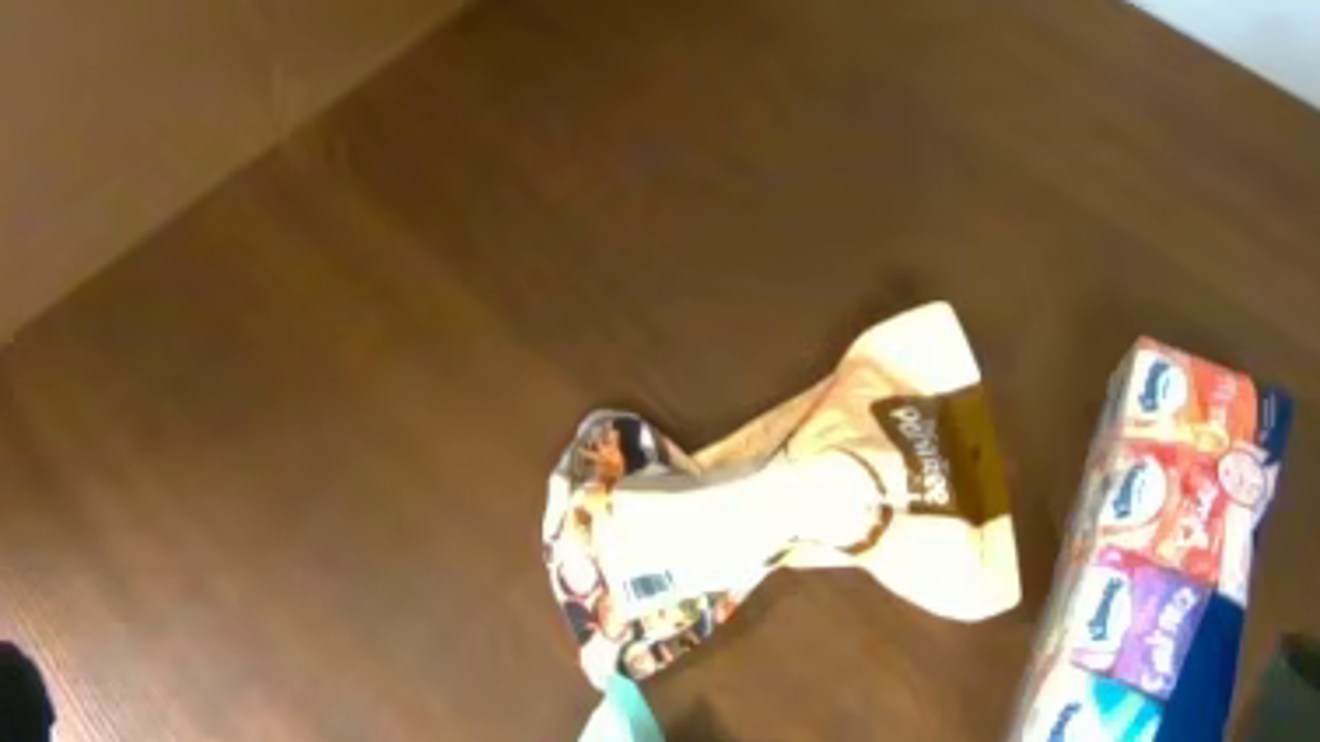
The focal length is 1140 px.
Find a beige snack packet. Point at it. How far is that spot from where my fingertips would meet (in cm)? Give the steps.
Where the fingertips would meet: at (678, 706), depth ≈ 9.5 cm
Beige snack packet: at (852, 481), depth ≈ 51.8 cm
Ahead = object depth − fingertip depth = 51.8 − 9.5 = 42.3 cm
Right of the fingertips ≈ 7.5 cm
Down from the fingertips ≈ 4.7 cm
Distance = √(ahead² + right² + down²) = √(42.3² + 7.5² + 4.7²) = 43.2 cm
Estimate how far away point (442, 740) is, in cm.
50.3
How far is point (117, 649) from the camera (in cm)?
52.8
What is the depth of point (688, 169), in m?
0.660
